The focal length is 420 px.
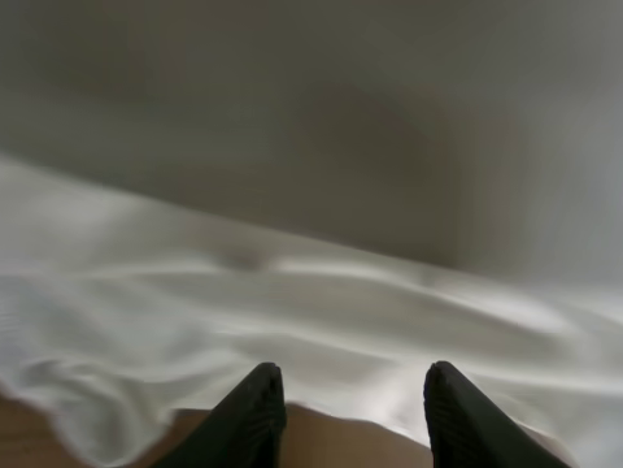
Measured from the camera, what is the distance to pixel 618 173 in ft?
0.358

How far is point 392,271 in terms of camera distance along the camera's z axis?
0.451ft

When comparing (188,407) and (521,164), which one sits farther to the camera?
(188,407)

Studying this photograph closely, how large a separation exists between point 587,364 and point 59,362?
20.4 cm

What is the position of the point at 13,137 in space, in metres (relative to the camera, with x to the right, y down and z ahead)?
(-0.083, -0.027, 0.126)

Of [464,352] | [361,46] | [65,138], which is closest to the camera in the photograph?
[361,46]

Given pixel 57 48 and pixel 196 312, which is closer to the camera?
pixel 57 48

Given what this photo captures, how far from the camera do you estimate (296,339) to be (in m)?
0.159

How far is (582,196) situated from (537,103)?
3.3 centimetres

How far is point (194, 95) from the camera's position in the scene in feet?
0.370

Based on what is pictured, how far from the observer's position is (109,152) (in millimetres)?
125

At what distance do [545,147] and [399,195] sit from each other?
0.137 ft

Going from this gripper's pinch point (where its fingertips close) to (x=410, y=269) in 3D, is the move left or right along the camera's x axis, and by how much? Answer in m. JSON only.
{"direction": "right", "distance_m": 0.024}

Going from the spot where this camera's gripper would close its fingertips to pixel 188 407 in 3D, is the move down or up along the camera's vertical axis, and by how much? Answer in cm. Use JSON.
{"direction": "down", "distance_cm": 3.8}

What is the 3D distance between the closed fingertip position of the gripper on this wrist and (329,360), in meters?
0.070

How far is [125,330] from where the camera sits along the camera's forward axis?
0.161m

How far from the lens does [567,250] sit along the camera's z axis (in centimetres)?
12.6

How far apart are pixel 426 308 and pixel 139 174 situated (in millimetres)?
102

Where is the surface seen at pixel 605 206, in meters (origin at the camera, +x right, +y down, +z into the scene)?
(0.086, -0.008, 0.115)

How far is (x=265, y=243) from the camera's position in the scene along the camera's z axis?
0.137 metres

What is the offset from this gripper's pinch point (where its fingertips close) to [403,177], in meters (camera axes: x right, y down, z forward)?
(0.018, -0.050, 0.024)

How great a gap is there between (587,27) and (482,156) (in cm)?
3.8

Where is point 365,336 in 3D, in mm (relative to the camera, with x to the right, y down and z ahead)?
(20, 38, 154)

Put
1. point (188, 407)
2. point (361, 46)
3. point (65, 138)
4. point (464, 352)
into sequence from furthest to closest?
point (188, 407)
point (464, 352)
point (65, 138)
point (361, 46)

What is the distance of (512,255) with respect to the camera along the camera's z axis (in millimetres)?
129

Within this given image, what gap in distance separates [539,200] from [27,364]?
0.194 m

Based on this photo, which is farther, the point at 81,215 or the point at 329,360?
the point at 329,360
